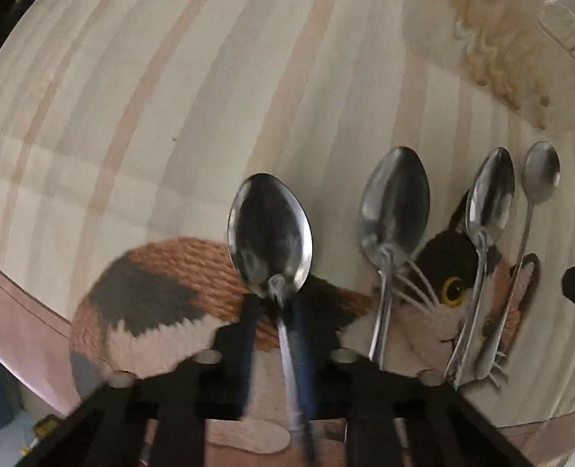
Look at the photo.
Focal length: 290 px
| pixel (256, 18)/pixel (190, 389) closer to camera | Pixel (190, 389). |
| Distance (pixel (190, 389), pixel (295, 457)) | 10.8 centimetres. |
| pixel (346, 279) distance to camera | 12.8 centimetres. |
| estimated depth of pixel (489, 297) | 13.2 centimetres. |
| closer one (pixel (435, 436), pixel (295, 457)) | Pixel (435, 436). |
